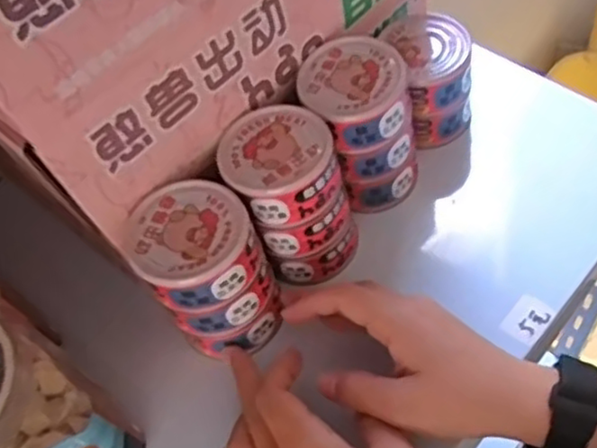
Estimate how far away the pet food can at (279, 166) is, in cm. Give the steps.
Opposite edges: (217, 167), (340, 168)
Actual size: about 7.0 cm
Size in the image = sqrt((340 - 217)^2 + (168 - 167)^2) = 123 px
Focal length: about 670 px
Distance from the camera = focal length * actual size / size in the image = 670 * 7.0 / 123 = 38.1 cm
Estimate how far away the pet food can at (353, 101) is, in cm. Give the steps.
Opposite edges: (353, 35), (353, 152)
Actual size: about 7.0 cm
Size in the image = 152 - 35 = 117 px
Distance from the camera = focal length * actual size / size in the image = 670 * 7.0 / 117 = 40.1 cm
